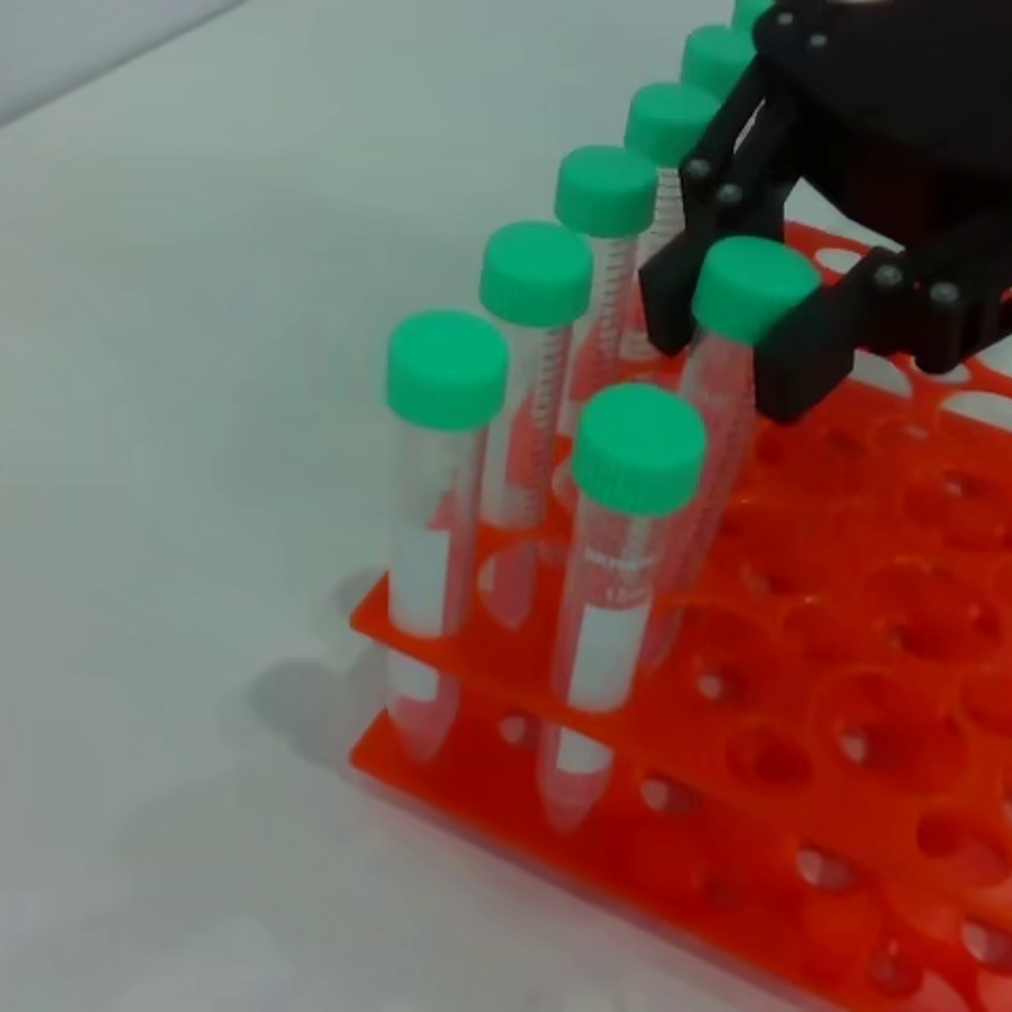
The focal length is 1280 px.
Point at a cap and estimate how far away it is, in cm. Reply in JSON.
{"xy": [637, 462], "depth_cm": 19.5}
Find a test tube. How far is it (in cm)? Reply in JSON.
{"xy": [445, 357], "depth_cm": 20.9}
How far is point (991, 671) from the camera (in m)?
0.259
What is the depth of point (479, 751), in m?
0.280
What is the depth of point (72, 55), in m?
0.499
